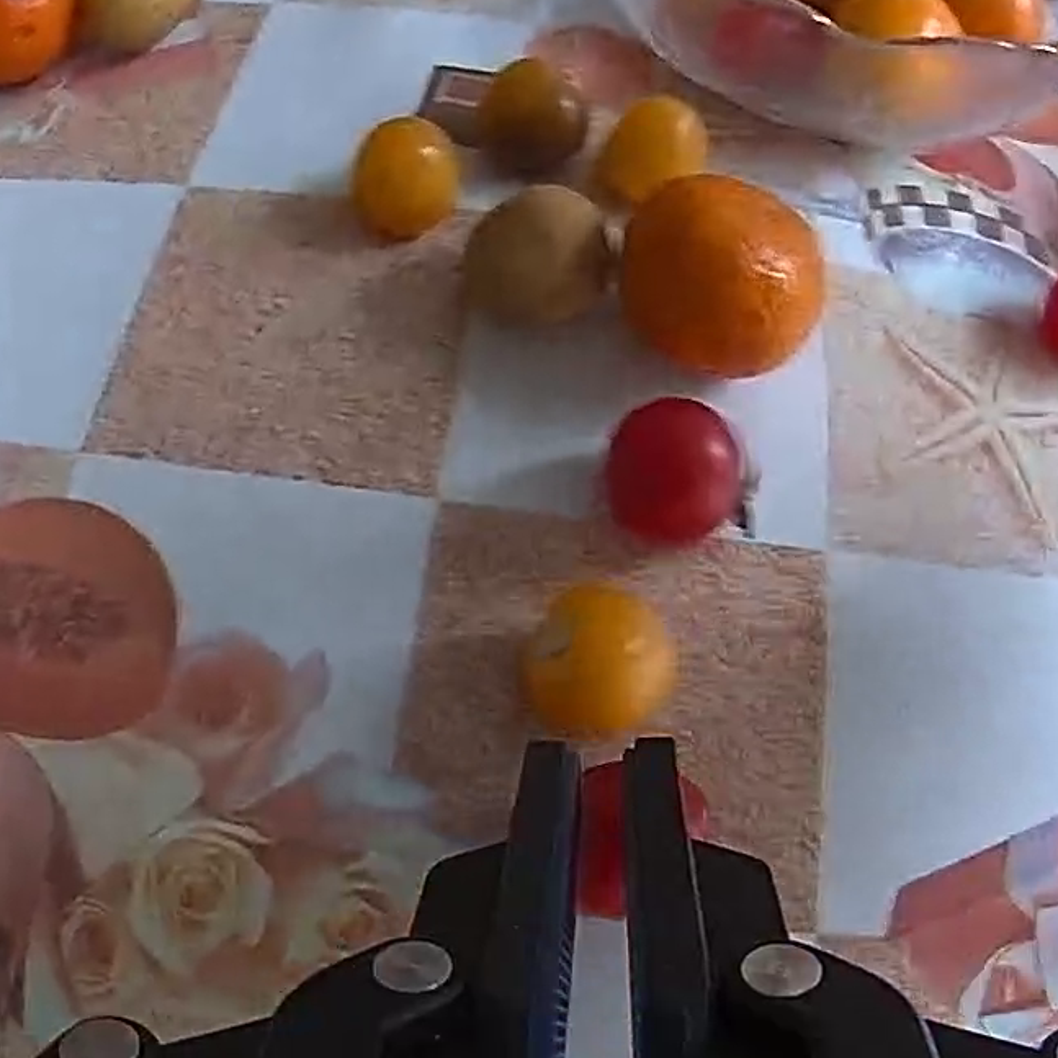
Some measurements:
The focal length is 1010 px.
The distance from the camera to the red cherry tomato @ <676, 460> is 0.152 metres.
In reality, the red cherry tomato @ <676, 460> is 0.022 metres wide.
